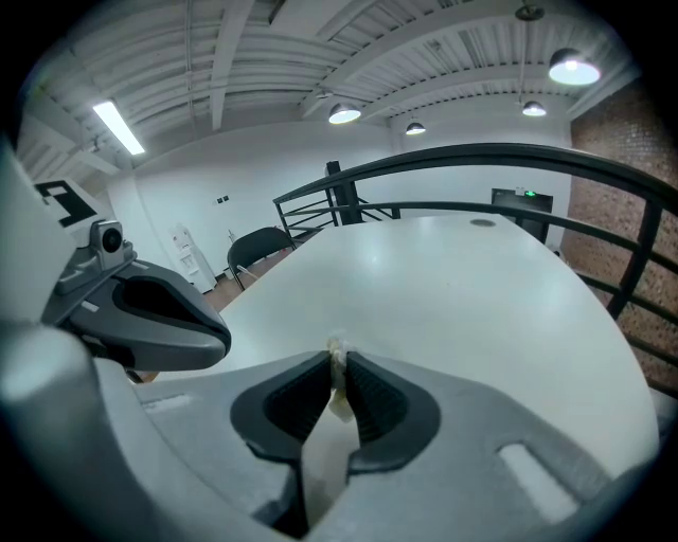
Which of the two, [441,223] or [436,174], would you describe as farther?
[436,174]

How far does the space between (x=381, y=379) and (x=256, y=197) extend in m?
3.37

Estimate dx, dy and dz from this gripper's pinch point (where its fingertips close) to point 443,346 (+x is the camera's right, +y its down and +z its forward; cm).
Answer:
(10.0, 1.6, 1.8)

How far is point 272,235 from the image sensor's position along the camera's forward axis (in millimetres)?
1011

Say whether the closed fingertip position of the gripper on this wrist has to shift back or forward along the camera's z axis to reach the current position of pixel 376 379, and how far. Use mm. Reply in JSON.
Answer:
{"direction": "back", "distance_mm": 34}

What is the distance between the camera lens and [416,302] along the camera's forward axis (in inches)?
7.15

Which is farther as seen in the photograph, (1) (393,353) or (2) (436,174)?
(2) (436,174)

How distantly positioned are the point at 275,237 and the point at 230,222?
2.23 metres

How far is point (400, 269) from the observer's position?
0.25 metres

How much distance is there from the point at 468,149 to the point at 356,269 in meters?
0.61

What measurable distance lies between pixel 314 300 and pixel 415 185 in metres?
5.87

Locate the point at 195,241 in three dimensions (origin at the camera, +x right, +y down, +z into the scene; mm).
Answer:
(-2487, -504, 2143)

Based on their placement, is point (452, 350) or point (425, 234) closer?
point (452, 350)

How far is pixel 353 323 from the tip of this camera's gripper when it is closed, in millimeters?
77

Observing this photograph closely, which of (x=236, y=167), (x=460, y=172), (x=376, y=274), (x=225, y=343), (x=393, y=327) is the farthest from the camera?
(x=460, y=172)

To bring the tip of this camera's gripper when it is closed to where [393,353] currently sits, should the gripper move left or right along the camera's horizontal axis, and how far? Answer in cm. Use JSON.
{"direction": "right", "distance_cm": 5.5}

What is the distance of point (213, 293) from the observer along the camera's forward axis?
2.20 m

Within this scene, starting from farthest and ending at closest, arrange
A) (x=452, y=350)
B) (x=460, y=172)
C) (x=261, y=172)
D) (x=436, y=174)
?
(x=436, y=174)
(x=460, y=172)
(x=261, y=172)
(x=452, y=350)

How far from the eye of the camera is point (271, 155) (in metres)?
2.58

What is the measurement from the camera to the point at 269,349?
0.17 metres

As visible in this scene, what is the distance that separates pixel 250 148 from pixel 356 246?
11.198ft

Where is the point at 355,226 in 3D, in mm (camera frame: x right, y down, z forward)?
(49, -161, 553)

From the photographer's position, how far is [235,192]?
7.865ft

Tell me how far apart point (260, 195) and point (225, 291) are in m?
1.86

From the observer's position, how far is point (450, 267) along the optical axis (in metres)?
0.22

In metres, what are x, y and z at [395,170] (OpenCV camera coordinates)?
(0.257, -0.478, 0.667)

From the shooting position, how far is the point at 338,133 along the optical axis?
128.96 inches
